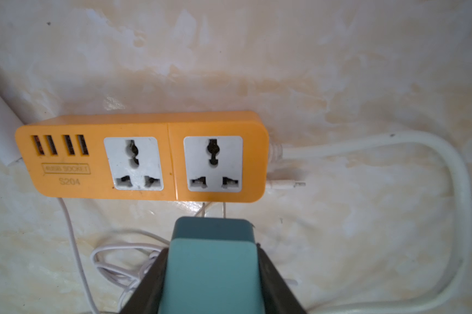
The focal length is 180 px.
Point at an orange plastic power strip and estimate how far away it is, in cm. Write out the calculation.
Pixel: (61, 144)
Edge pixels: (22, 156), (267, 156)
Apparent size = 267 - 22 = 245 px
Real size ~ 15.1 cm
Depth = focal length * real size / apparent size = 180 * 15.1 / 245 = 11.1 cm
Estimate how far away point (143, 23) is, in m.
0.11
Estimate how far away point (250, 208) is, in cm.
15.0
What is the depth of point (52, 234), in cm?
18.2
